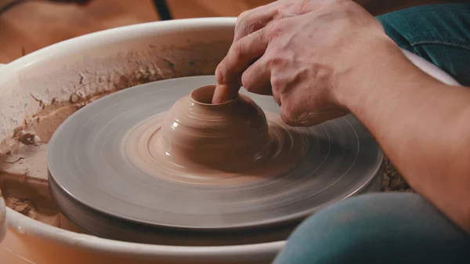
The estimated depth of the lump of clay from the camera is 71.3 cm.
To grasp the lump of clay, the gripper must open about 9.5 cm.
